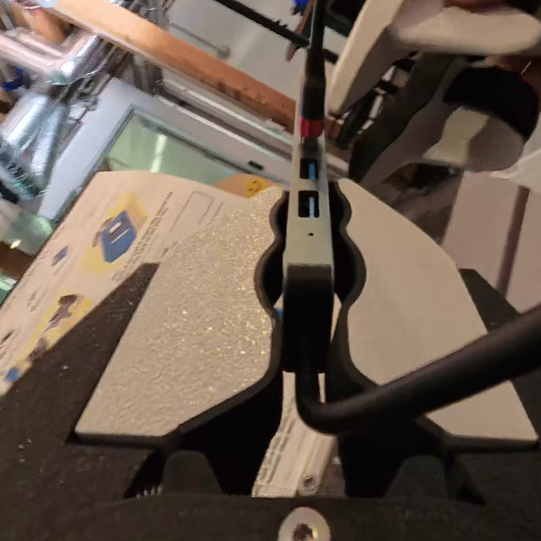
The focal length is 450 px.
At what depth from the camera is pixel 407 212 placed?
9.901 feet

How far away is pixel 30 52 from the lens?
118.98 inches

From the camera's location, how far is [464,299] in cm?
8.5

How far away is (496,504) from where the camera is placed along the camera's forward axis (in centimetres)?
5.8

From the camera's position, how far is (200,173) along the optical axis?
4.74 meters

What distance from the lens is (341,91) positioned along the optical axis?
5.74 inches

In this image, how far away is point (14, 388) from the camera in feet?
0.25
